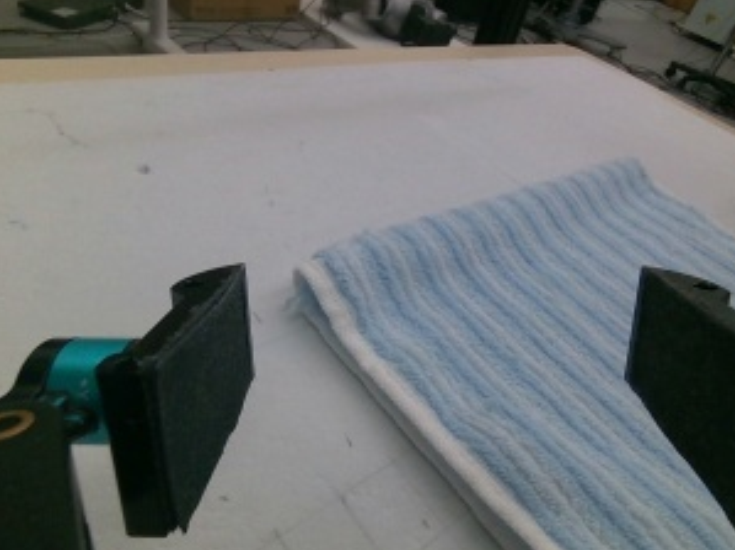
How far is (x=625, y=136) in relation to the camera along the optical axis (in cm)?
42.3

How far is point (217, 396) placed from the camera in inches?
3.32

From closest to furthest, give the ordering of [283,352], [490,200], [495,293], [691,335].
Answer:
[691,335], [283,352], [495,293], [490,200]

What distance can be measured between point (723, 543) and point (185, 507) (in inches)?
6.69

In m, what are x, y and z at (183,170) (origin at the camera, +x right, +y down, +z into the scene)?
(-0.085, -0.048, 0.250)

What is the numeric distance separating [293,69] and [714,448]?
13.89 inches

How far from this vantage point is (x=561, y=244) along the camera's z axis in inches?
10.71

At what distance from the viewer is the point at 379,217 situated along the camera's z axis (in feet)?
0.846

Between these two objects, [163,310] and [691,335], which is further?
[163,310]

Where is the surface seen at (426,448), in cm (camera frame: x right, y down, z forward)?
(1.9, 5.4, 16.5)

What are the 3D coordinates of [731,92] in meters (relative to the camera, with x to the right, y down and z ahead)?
(2.133, -1.074, 3.014)

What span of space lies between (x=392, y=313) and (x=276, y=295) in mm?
44

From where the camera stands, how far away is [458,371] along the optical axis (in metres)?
0.193

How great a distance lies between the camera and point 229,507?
141 mm

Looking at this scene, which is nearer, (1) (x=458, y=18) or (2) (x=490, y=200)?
(2) (x=490, y=200)

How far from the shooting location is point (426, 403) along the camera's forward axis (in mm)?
177

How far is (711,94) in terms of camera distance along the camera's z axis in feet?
10.180

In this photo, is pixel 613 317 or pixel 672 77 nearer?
pixel 613 317

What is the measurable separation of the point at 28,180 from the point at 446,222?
0.175 metres

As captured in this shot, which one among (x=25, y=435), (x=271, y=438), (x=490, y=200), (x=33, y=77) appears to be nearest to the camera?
(x=25, y=435)

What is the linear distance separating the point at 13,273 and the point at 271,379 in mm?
95

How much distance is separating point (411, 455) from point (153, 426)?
0.111 meters

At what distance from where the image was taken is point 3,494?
0.166ft
